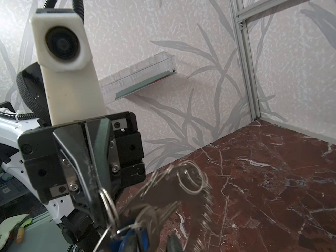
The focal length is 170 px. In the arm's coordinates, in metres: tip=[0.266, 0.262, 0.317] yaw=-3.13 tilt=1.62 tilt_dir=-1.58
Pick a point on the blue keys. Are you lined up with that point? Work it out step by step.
Blue keys: pixel (141, 240)
Going straight down, the gripper lands at: (150, 248)
Offset right in the image ≈ -0.002 m
Offset up in the image ≈ -0.001 m
Image right, in the arm's axes = (cos(yaw), sin(yaw)) = (cos(-3.13), sin(-3.13)) = (-1.000, -0.012)
Image up, in the arm's axes = (-sin(yaw), cos(yaw)) = (0.012, -1.000)
Move = offset right × image right + offset up × image up = -0.002 × (-1.000, -0.012) + (-0.001) × (0.012, -1.000) = (0.002, 0.001) m
New position = tip + move = (0.266, 0.262) + (0.002, 0.001) = (0.268, 0.263) m
Distance to move = √(0.002² + 0.001²) = 0.002 m
Lined up (within 0.02 m)? 0.002 < 0.02, so yes
